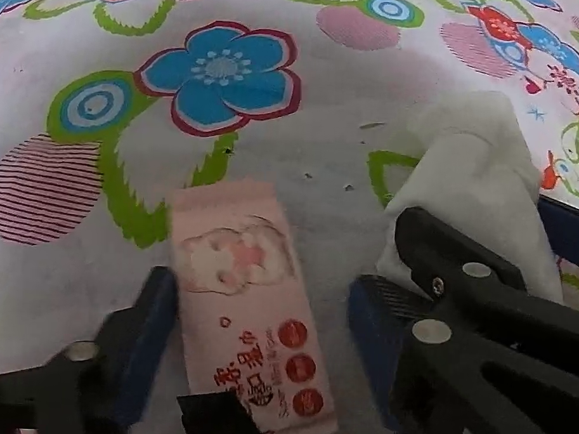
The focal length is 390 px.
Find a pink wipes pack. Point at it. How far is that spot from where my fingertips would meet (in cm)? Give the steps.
Where the fingertips would meet: pixel (260, 280), depth ~ 13.1 cm
Pink wipes pack: pixel (250, 306), depth ~ 11.3 cm
Ahead = object depth - fingertip depth = 11.3 - 13.1 = -1.8 cm
Right of the fingertips ~ -0.3 cm
Down from the fingertips ~ 0.4 cm
Straight-line distance = sqrt(ahead**2 + right**2 + down**2) = sqrt((-1.8)**2 + (-0.3)**2 + 0.4**2) = 1.9 cm
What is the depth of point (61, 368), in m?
0.067
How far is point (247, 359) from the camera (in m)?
0.105
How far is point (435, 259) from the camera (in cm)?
9.2
